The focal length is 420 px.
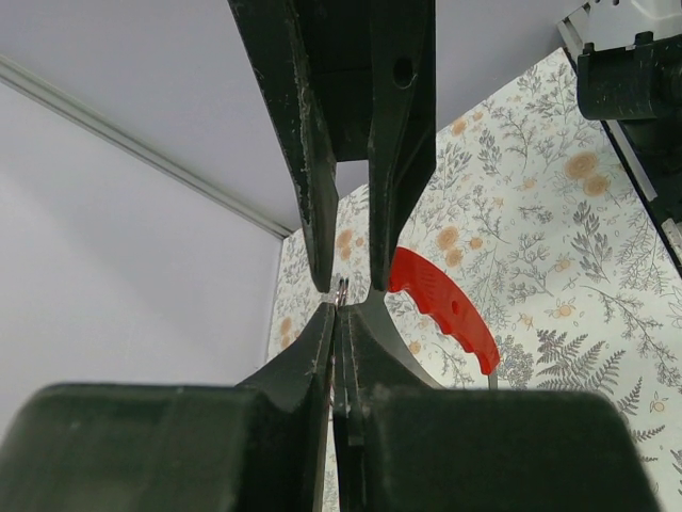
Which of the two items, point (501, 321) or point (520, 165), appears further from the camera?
point (520, 165)

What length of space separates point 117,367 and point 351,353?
2.381 feet

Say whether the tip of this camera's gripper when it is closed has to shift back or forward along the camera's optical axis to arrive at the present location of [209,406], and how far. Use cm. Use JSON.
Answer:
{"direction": "back", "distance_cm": 11.7}

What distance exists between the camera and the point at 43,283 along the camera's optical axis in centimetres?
66.2

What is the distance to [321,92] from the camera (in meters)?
0.18

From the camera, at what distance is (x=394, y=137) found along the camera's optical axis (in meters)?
0.15

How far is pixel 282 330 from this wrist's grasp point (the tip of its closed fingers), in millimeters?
747

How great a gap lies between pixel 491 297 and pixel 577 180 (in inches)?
7.06

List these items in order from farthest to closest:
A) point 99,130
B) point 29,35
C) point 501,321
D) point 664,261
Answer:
1. point 99,130
2. point 29,35
3. point 501,321
4. point 664,261

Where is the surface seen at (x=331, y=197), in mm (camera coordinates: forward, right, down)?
(186, -5, -29)

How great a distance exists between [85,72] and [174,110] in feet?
0.52

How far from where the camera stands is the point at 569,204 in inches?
20.00

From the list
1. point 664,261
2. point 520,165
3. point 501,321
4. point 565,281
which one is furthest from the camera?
point 520,165

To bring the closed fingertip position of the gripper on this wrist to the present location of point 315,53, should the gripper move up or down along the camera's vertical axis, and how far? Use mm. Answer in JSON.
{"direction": "up", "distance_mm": 102}

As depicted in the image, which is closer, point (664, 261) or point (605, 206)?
point (664, 261)

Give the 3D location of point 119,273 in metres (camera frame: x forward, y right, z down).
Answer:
(0.757, -0.412, 0.021)

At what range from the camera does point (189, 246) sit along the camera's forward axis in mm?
887

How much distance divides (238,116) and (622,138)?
652 millimetres

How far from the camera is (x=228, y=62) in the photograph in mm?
728

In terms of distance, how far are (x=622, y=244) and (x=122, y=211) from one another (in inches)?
32.47

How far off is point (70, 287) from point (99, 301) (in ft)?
0.16

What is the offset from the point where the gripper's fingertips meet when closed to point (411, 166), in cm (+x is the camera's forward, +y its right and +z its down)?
(3.8, 3.5, -6.1)

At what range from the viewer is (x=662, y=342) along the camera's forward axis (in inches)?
14.90

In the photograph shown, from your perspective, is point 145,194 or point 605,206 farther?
point 145,194

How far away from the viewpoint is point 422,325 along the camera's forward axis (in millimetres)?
597

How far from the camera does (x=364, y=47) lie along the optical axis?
0.16 metres

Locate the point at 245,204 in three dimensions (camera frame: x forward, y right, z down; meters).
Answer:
(1.021, -0.242, -0.142)
